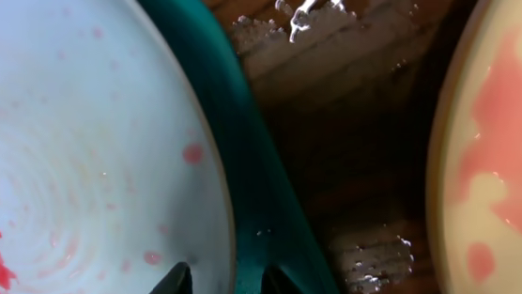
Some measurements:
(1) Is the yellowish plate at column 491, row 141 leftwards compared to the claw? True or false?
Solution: false
